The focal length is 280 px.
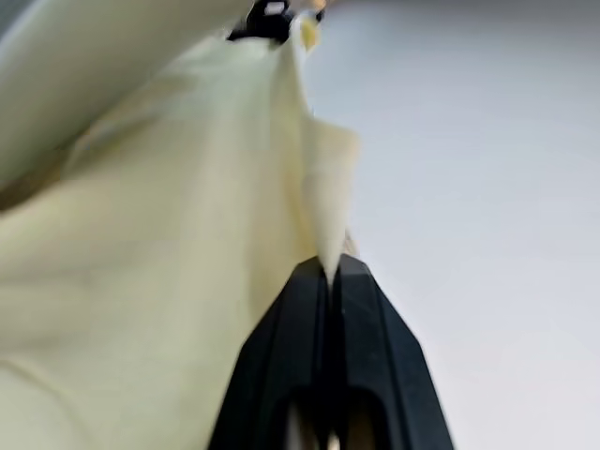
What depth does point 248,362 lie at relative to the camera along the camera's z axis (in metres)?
0.061

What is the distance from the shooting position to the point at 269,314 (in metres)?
0.066

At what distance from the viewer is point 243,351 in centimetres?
6.2

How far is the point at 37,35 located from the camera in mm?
137

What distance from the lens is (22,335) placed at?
0.149 meters

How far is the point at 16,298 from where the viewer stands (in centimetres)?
15.3

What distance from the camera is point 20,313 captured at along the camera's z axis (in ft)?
0.500
